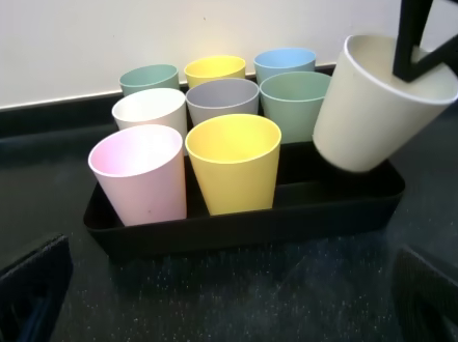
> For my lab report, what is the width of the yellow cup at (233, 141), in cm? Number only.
6.2
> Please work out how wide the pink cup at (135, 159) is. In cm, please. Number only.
6.4
